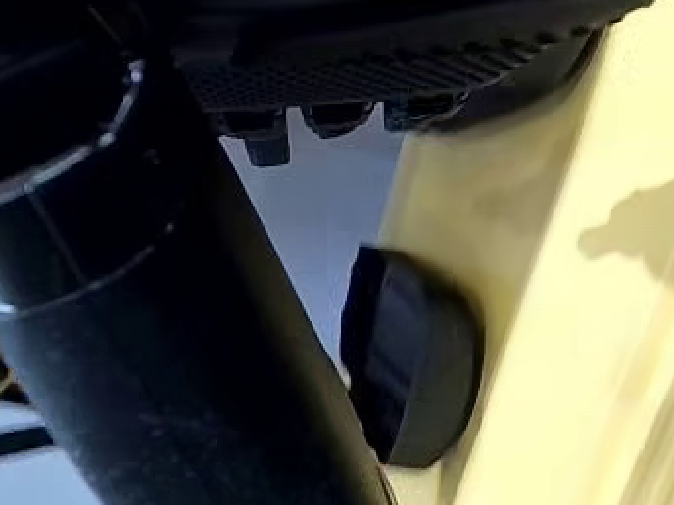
how far away is the surface at 112,404 from the camera in this shot
Measure in m. Leave out the unit.
0.064
I'm wondering how far the surface at 294,2 is from the surface at 402,114. Measure in m. Leave out the unit.
0.046
Along the viewing direction, how far away is the surface at 402,114? Measure in m. Leave out the unit.
0.104
What is the distance between the camera and the surface at 445,75? Measure in m. Leave out the unit.
0.083
Which has the larger depth value, the surface at 294,2 or the surface at 498,61?
surface at 498,61
